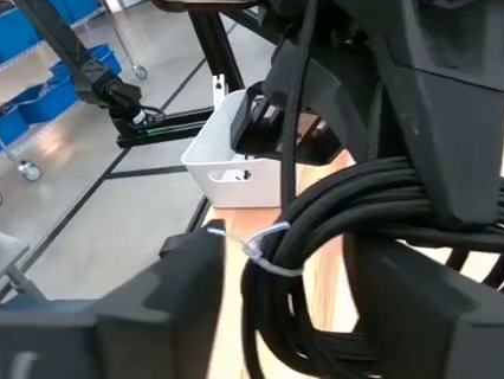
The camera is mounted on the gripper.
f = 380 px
the white bin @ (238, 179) forward distance from tips along the gripper's axis:
33.8 cm
L/R offset from the jaws to the white bin:
left 2.0 cm
